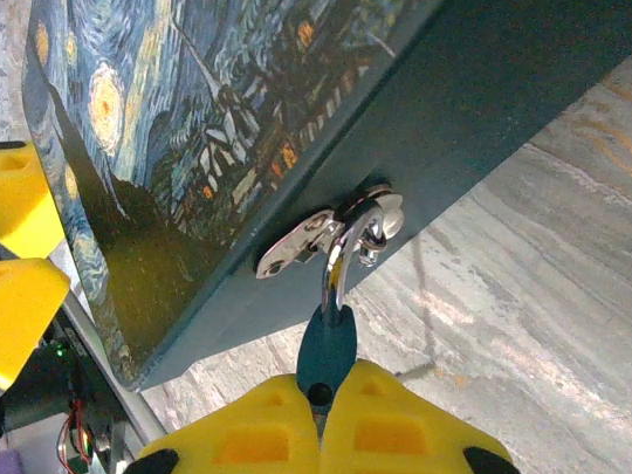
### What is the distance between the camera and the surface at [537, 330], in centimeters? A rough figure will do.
~12 cm

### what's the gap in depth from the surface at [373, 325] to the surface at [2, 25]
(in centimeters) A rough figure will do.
~37 cm

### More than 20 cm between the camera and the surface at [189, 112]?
no

